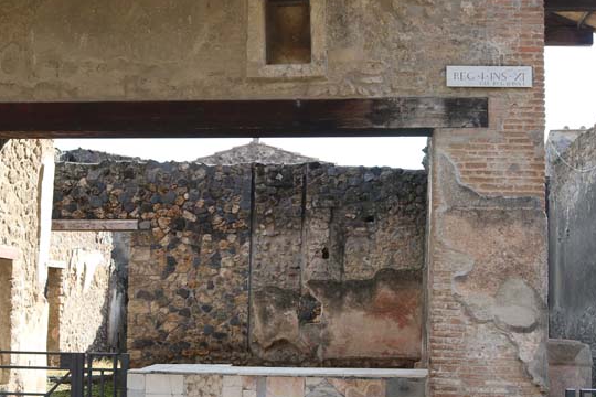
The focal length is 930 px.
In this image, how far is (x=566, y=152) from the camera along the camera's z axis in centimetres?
2148

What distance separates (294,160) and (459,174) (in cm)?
1994

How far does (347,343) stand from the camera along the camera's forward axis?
13.5 metres

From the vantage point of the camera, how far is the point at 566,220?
70.5 ft

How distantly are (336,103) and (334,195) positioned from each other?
24.9 ft

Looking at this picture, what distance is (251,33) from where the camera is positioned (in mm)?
6451

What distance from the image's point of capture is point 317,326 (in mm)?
13680

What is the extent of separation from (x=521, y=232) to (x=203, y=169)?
8.72m

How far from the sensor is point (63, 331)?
17.6m

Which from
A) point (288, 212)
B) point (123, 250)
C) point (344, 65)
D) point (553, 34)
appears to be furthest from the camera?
point (123, 250)

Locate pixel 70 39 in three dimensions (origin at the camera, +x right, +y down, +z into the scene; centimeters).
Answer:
(-161, -113, 657)

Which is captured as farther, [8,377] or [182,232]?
[182,232]

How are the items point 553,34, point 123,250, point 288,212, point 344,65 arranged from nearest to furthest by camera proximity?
1. point 344,65
2. point 553,34
3. point 288,212
4. point 123,250

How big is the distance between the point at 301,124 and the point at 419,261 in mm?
7524

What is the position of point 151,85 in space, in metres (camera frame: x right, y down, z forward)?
(-1.02, -0.79, 6.49)

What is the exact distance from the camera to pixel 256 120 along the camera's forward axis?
640cm

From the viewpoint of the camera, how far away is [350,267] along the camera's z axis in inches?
539

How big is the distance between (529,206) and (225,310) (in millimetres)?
8402

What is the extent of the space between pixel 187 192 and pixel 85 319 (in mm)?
6223

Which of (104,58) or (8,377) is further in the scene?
(8,377)

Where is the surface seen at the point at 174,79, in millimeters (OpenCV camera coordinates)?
(-860, -827, 6482)

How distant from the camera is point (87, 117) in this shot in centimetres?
649

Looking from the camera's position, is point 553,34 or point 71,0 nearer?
point 71,0
